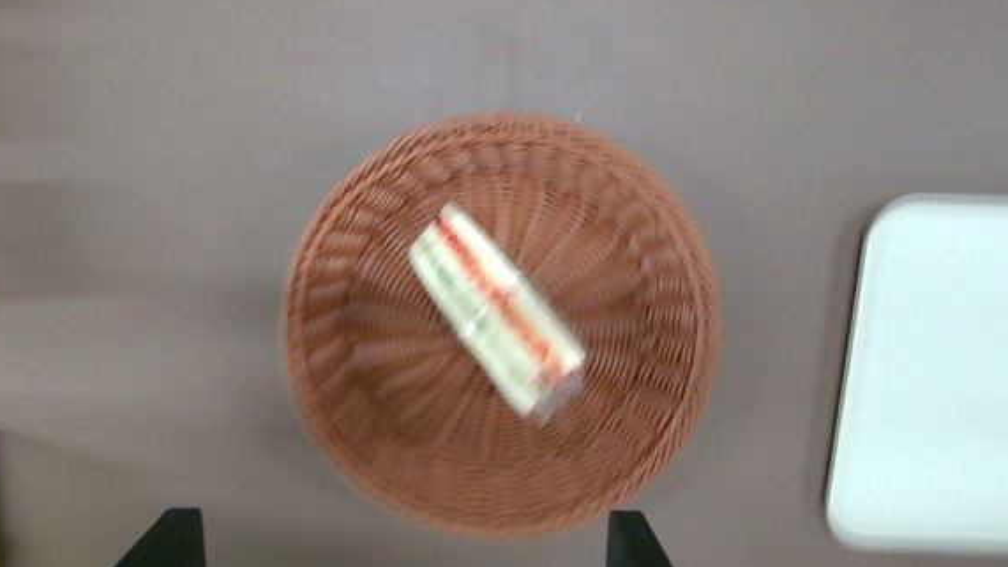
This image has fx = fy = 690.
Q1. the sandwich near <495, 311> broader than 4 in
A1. No

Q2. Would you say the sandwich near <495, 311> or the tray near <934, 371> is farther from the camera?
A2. Farther: the tray

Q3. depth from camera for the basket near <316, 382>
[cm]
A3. Close to 47.6 cm.

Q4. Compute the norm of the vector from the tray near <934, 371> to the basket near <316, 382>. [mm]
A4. They're about 457 mm apart.

